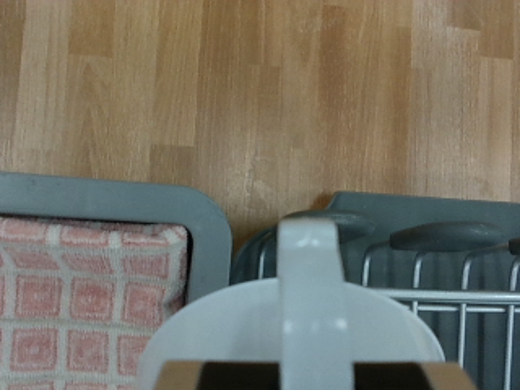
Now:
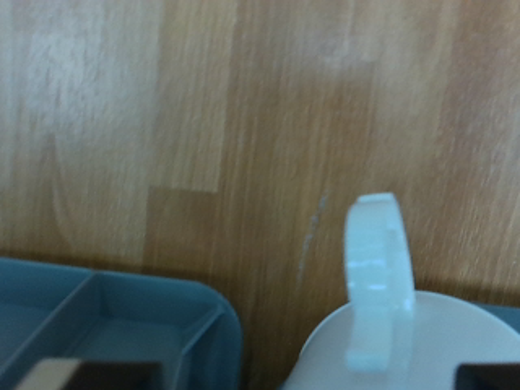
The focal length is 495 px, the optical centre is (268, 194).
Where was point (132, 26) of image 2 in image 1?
[139, 50]
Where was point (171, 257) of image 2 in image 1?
hidden
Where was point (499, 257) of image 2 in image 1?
[363, 176]
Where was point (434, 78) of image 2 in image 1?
[312, 75]
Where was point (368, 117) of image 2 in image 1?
[278, 97]
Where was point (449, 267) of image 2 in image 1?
[335, 184]
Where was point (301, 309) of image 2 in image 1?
[251, 218]
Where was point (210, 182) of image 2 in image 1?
[189, 140]
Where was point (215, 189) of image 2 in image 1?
[192, 144]
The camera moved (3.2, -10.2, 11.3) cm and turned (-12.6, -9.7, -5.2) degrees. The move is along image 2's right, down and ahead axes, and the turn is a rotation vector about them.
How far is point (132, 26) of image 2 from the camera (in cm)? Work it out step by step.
Same point in image 1: (139, 50)
Lens distortion: small
Corrected for the turn = (139, 50) rotated by (12.6, 9.7, 5.2) degrees = (237, -81)
Disparity in y = -81 - 26 = -107 px
Pixels from centre = -81 - 194 = -275 px
Depth = (focal length * move down - pixels from centre * move ahead) / disparity = (495 * (-10.2) - (-275) * 11.3) / (-107) = (-5049 - (-3107.5)) / (-107) = -1941.5 / (-107) = 18.1 cm
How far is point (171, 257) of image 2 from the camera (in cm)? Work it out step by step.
Same point in image 1: hidden, so can't triangulate
Estimated depth ≈ 20.2 cm
